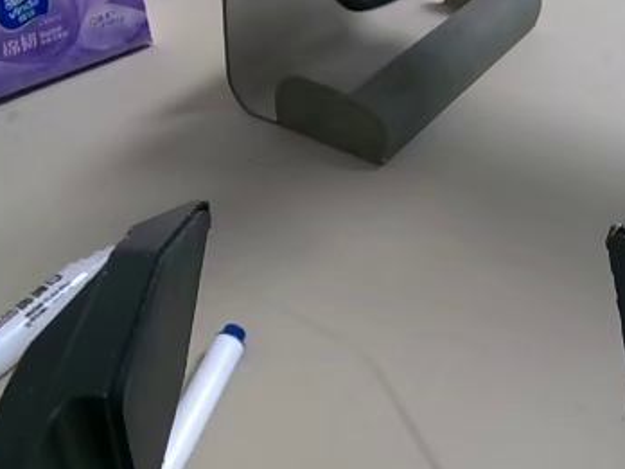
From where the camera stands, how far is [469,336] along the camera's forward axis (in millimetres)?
230

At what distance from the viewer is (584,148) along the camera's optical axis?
0.298 m

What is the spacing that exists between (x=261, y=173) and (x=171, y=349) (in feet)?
0.644

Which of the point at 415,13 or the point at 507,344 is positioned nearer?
the point at 507,344

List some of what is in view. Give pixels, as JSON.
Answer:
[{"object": "open grey glasses case", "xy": [385, 63]}]

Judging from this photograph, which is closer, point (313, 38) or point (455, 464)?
point (455, 464)

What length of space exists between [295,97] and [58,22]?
12.9 centimetres

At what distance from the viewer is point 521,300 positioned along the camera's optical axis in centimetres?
23.9

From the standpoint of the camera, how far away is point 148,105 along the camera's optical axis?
340 mm

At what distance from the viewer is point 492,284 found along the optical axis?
246 millimetres

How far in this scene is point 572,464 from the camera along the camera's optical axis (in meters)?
0.196

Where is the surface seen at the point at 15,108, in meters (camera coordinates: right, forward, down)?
(-0.142, 0.341, -0.060)

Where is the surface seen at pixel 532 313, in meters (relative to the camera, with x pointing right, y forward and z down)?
(0.074, 0.235, 0.027)

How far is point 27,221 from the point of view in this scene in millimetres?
282

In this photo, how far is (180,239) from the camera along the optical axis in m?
0.111

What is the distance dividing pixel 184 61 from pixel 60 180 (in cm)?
10.4
